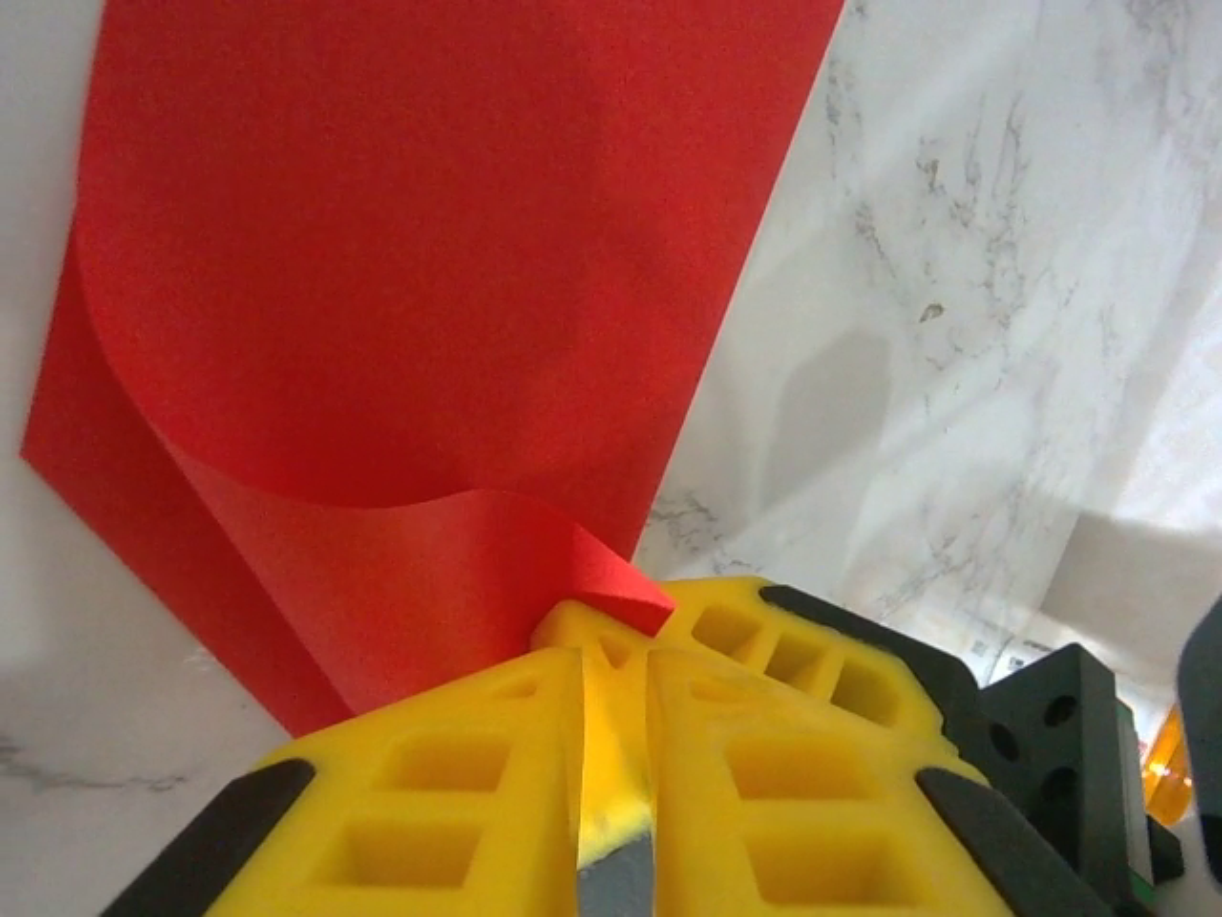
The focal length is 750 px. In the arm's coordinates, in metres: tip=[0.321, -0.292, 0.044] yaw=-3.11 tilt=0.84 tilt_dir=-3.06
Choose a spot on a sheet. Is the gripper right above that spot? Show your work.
Sheet: at (440, 268)
Going straight down, the gripper lands at: (487, 600)
Offset right in the picture ≈ 0.002 m
Offset up in the picture ≈ 0.049 m
Picture right, in the arm's axes = (cos(yaw), sin(yaw)) = (cos(-3.11), sin(-3.11)) = (-1.000, -0.032)
Picture up, in the arm's axes = (-sin(yaw), cos(yaw)) = (0.032, -1.000)
Move = offset right × picture right + offset up × picture up = 0.002 × (-1.000, -0.032) + 0.049 × (0.032, -1.000) = (0.000, -0.049) m
Target = tip + move = (0.321, -0.292) + (0.000, -0.049) = (0.321, -0.341) m
Distance to move = √(0.000² + (-0.049)²) = 0.049 m
Lined up (within 0.02 m)? 0.049 ≥ 0.02, so no
